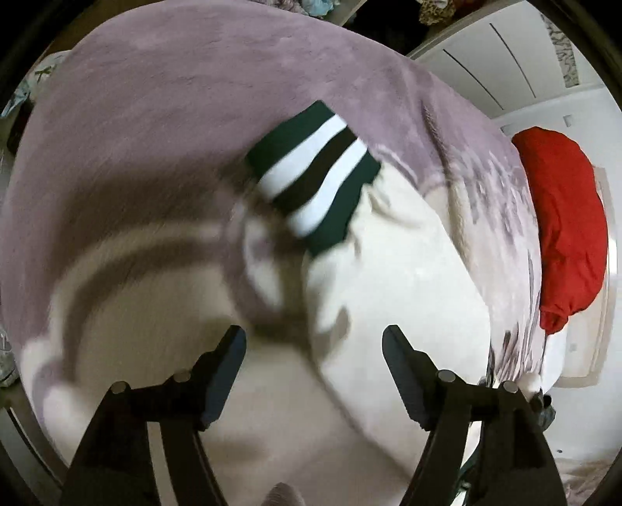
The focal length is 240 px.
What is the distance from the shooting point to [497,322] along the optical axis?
0.20 m

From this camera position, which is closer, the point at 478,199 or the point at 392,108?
the point at 392,108

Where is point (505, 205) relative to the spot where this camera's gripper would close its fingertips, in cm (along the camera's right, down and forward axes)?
(28.2, -11.8, 12.5)

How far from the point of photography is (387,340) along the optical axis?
0.10 m

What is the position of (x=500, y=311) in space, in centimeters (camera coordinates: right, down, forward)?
(21.9, 5.7, 20.9)

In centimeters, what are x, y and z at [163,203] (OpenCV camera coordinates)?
(-7.4, -2.9, 9.9)

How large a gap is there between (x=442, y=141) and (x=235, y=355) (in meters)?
0.24

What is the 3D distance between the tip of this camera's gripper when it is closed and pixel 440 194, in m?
0.15

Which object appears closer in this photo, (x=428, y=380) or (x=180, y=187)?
(x=428, y=380)

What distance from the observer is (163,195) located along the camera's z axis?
0.10 m

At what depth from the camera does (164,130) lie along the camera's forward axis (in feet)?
0.31

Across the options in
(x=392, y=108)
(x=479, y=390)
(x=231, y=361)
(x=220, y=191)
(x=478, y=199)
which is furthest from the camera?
(x=478, y=199)

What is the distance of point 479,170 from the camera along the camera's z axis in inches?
8.72

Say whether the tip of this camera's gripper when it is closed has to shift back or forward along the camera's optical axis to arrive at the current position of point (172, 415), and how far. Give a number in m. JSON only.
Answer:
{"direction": "back", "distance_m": 0.079}

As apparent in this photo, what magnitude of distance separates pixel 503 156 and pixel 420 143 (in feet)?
1.01

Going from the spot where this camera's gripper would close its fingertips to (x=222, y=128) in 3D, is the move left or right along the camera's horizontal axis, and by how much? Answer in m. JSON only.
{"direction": "left", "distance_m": 0.049}

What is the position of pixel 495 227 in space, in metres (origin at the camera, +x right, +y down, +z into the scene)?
(0.222, -0.043, 0.223)

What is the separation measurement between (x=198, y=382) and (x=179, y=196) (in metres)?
0.09

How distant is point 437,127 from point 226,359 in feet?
0.83

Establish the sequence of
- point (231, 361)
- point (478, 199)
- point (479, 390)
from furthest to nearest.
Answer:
point (478, 199)
point (231, 361)
point (479, 390)

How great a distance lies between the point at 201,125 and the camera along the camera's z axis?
104 millimetres

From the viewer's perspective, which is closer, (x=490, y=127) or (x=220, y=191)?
(x=220, y=191)

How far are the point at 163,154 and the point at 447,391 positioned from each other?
0.16 m

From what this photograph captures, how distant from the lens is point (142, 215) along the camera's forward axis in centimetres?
9.5

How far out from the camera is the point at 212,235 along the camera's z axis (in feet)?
0.36

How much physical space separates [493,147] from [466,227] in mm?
248

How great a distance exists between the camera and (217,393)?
71 mm
